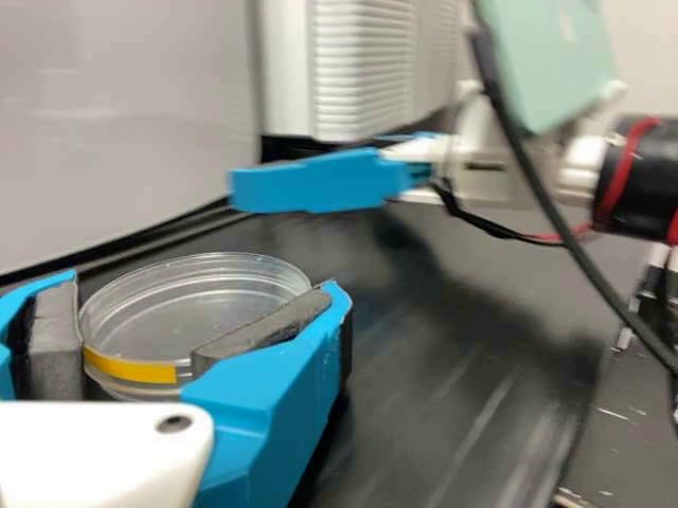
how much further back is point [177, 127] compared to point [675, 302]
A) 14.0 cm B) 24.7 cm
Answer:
A)
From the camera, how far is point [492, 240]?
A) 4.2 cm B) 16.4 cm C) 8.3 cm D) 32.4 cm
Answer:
D)
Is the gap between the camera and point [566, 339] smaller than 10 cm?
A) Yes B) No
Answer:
B)
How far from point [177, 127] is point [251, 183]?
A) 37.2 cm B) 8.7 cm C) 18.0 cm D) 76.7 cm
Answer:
B)
